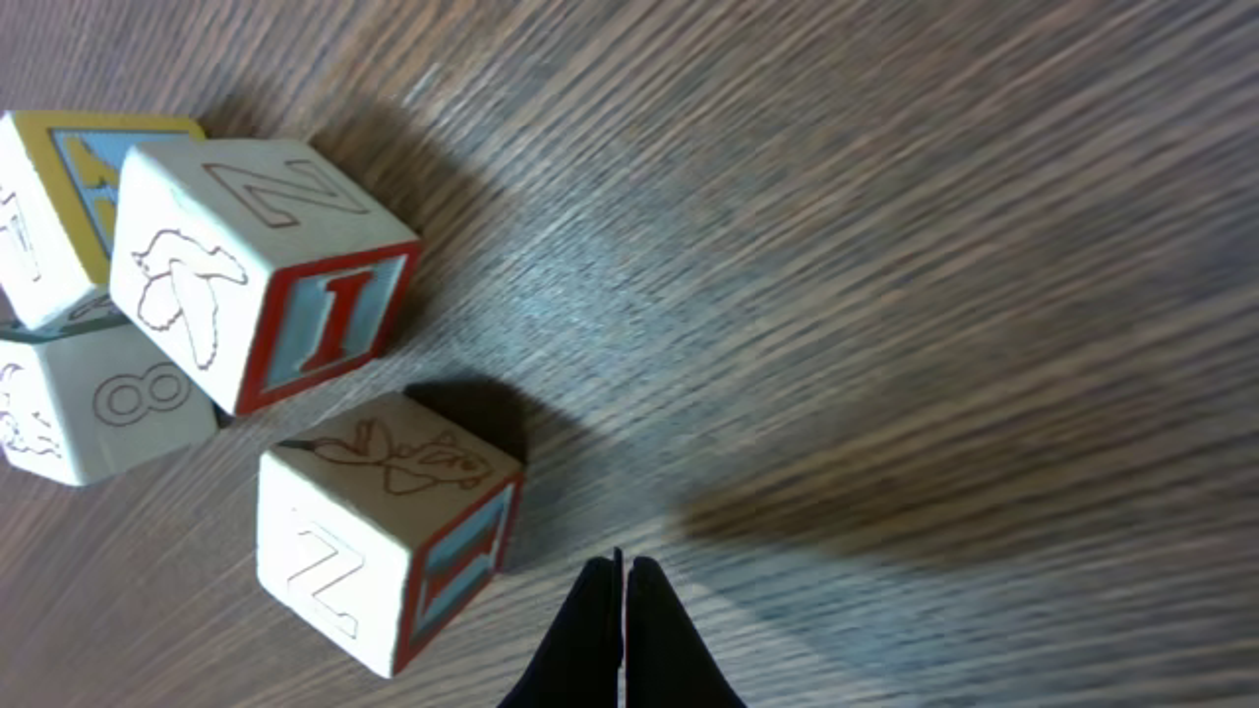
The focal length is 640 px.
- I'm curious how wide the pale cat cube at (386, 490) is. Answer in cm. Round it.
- About 4 cm
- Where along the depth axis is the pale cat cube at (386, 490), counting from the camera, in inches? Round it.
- About 4 in
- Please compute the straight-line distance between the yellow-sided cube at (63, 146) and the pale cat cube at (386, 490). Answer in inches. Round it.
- About 3 in
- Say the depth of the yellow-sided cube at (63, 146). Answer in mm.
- About 103 mm
